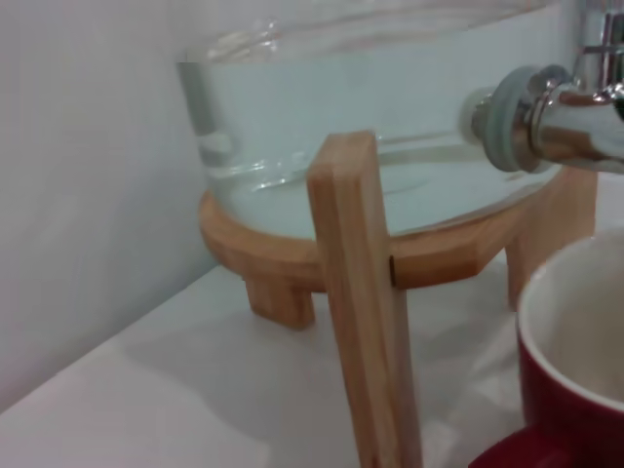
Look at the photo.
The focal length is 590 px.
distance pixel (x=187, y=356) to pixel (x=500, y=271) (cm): 18.9
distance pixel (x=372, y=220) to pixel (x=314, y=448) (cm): 13.6
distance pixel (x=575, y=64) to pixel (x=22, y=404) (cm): 30.8
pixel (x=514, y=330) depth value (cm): 30.5
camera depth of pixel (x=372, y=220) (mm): 164
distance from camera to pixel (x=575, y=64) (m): 0.169
